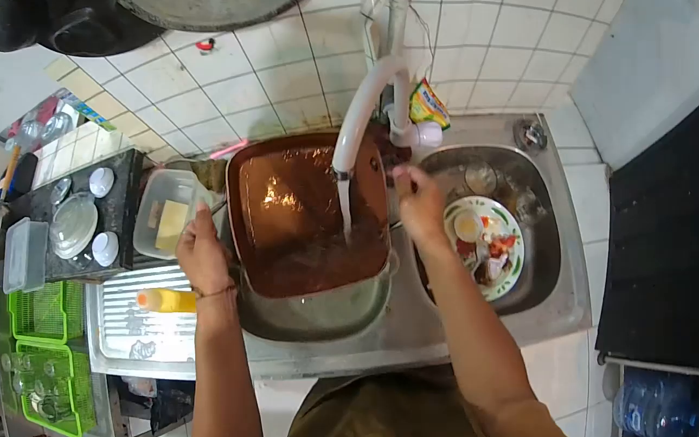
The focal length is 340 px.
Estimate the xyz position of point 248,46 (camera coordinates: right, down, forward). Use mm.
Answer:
(-141, -264, 440)

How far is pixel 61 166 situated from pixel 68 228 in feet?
1.07

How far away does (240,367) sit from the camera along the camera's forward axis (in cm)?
35.5

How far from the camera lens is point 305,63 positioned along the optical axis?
50.6 centimetres

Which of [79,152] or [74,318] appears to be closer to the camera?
[79,152]

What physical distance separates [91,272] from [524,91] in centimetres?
98.8

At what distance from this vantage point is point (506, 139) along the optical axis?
0.69 meters

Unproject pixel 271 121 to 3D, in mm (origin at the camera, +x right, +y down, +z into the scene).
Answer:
(-156, -203, 657)

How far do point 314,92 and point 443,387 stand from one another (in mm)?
570

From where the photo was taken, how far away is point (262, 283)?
1.704 ft

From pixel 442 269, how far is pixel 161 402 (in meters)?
0.76

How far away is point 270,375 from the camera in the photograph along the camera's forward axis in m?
0.57

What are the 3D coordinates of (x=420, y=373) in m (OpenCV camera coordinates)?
(0.137, 0.278, 0.554)

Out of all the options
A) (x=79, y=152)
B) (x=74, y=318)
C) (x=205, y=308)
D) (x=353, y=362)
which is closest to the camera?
(x=205, y=308)

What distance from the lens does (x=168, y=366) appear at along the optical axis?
1.964 feet

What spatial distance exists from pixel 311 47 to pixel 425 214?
0.31m

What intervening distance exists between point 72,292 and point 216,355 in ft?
2.93

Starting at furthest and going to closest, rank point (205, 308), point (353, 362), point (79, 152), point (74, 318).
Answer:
point (74, 318), point (79, 152), point (353, 362), point (205, 308)

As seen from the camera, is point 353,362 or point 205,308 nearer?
point 205,308

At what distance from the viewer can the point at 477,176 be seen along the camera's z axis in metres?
0.76

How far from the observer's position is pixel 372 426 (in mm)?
330

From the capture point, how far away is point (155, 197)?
0.61 meters
